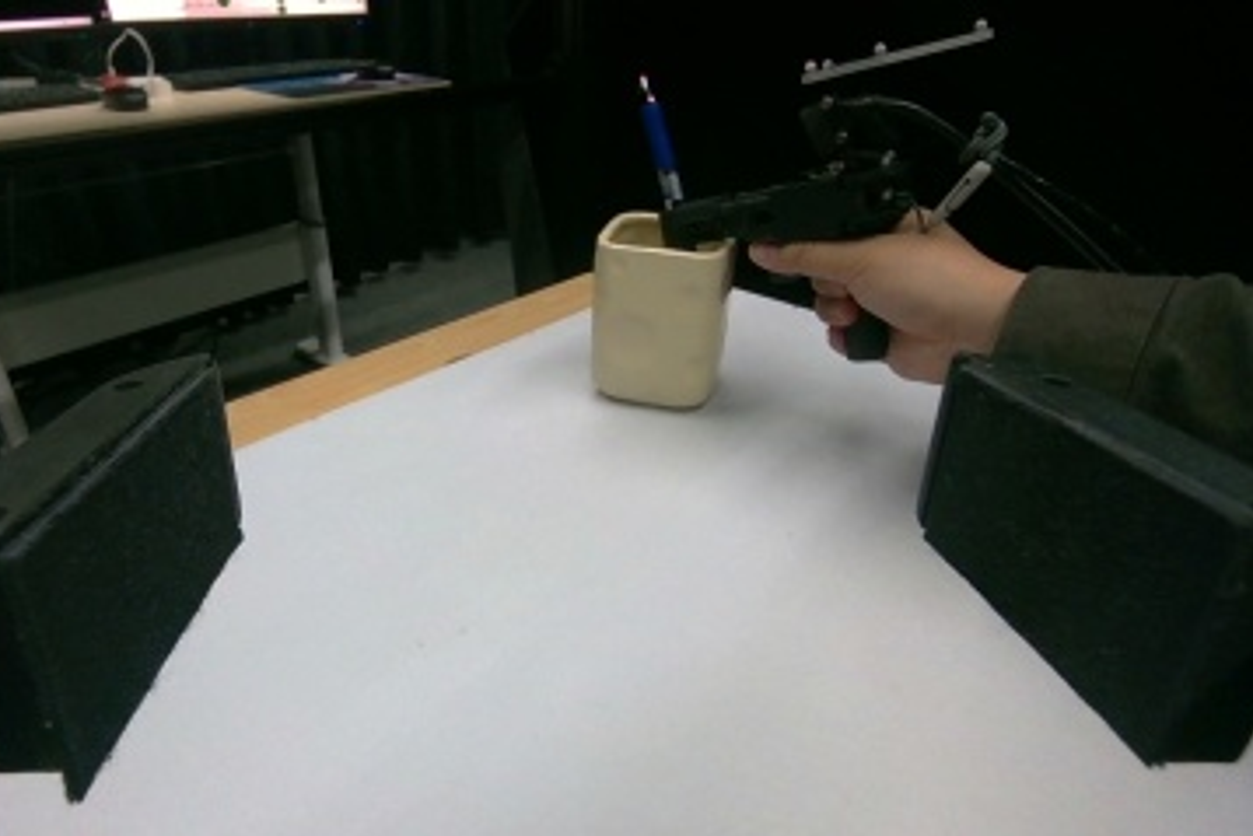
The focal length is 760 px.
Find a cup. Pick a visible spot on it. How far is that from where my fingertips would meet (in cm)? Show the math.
Where the fingertips would meet: at (593, 433), depth ≈ 11.2 cm
Cup: at (663, 288), depth ≈ 45.5 cm
Forward = object depth - fingertip depth = 45.5 - 11.2 = 34.3 cm
Right of the fingertips ≈ 7.3 cm
Down from the fingertips ≈ -8.1 cm
Total distance = √(forward² + right² + down²) = √(34.3² + 7.3² + (-8.1)²) = 36.0 cm
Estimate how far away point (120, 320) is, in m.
1.582
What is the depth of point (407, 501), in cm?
41.6
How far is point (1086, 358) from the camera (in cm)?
32.9
